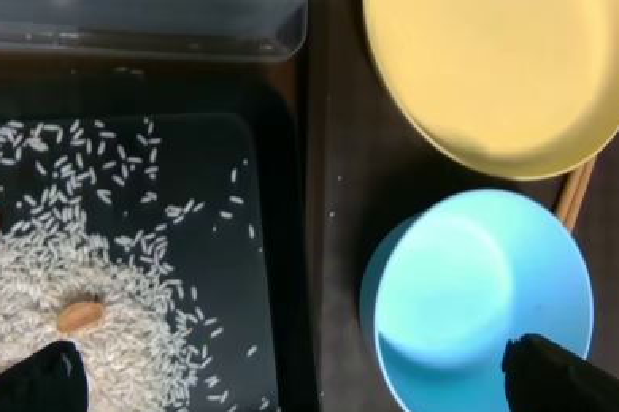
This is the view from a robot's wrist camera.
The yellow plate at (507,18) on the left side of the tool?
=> No
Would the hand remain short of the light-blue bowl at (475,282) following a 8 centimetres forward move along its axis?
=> Yes
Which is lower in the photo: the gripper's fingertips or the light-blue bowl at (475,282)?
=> The gripper's fingertips
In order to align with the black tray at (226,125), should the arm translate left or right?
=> Left
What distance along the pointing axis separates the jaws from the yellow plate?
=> Roughly 24.7 centimetres
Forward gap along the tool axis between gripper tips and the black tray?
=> Roughly 17.3 centimetres
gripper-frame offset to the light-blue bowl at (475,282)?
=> Right 10.4 centimetres, down 10.6 centimetres, forward 16.5 centimetres
